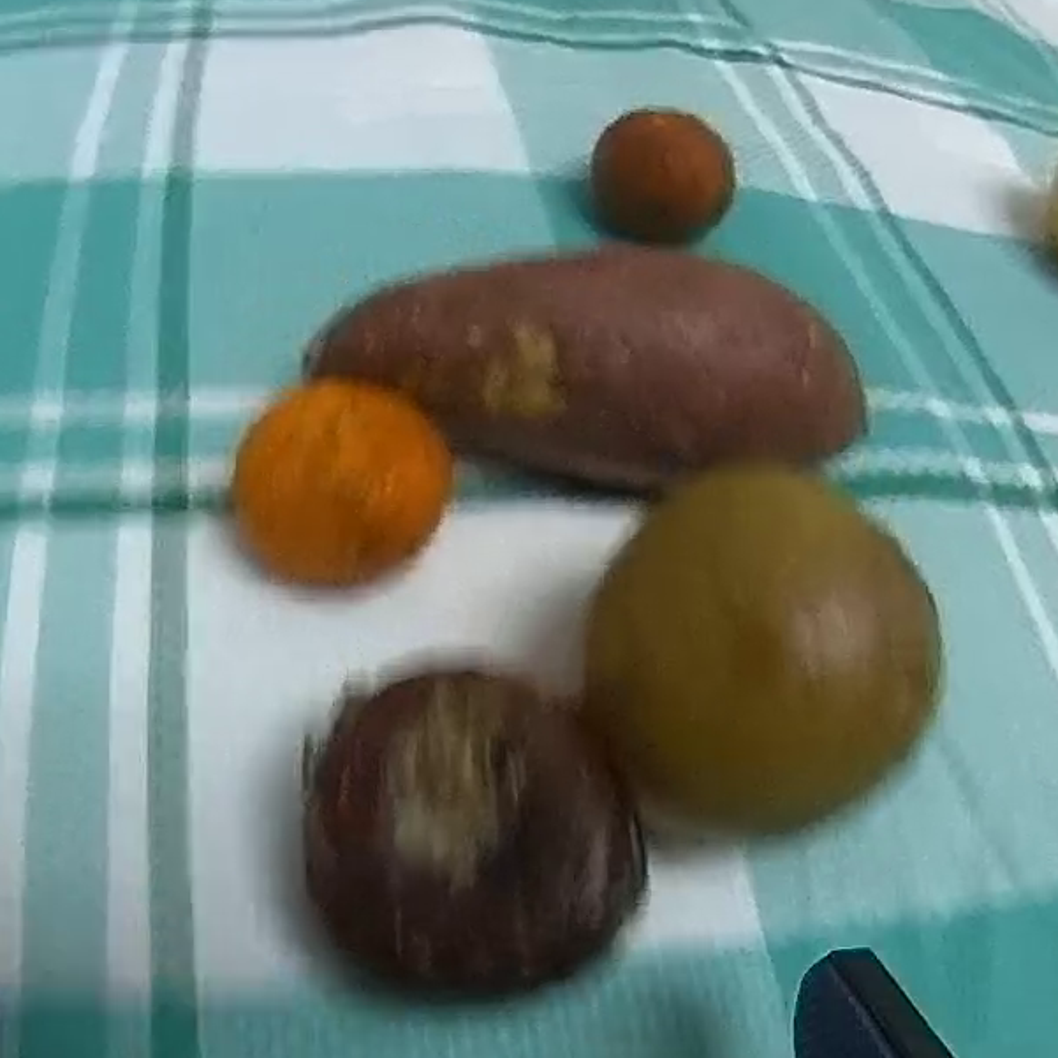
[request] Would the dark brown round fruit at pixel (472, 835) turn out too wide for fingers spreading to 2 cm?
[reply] Yep.
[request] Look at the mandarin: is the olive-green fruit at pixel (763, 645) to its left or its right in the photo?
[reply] Right.
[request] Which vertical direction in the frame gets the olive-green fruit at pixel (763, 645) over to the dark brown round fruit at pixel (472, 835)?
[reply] Down.
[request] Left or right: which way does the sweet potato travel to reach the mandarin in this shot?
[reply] Left.
